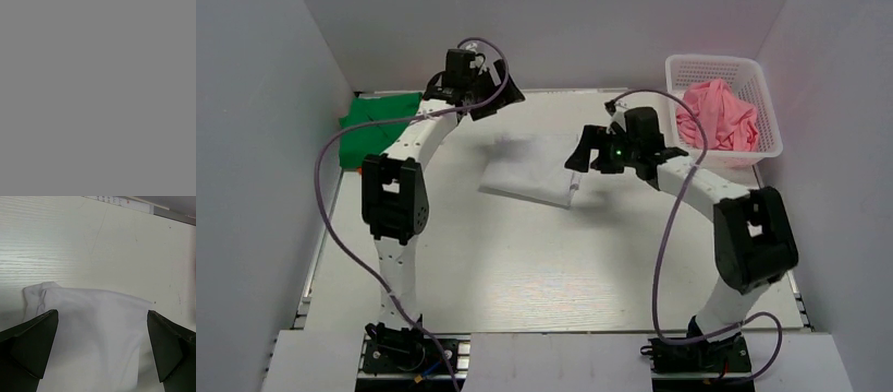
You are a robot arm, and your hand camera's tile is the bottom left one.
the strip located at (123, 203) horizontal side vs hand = right
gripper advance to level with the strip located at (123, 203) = 28.4 centimetres
